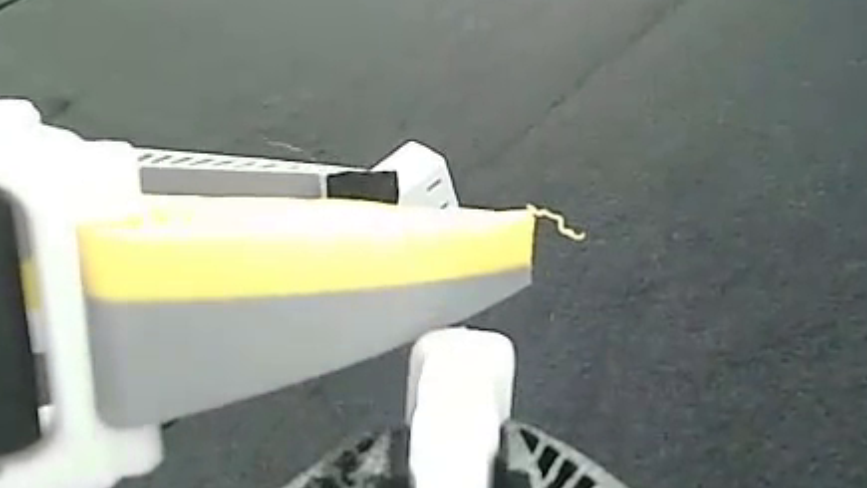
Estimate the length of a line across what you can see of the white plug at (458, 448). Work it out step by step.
Physical span ≈ 1.2 cm
Edges: (410, 445), (497, 452)
Span in the image = √((497 - 410)² + (452 - 445)²) = 87 px
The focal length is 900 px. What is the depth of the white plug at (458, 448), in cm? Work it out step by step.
Distance from the camera = focal length · physical span / span in the image = 900 · 1.2 / 87 = 12.4 cm
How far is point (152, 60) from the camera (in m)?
0.493
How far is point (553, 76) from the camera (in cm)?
41.6
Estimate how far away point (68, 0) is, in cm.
56.5
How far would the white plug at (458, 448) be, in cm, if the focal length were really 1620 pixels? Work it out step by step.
Distance from the camera = focal length · physical span / span in the image = 1620 · 1.2 / 87 = 22.3 cm
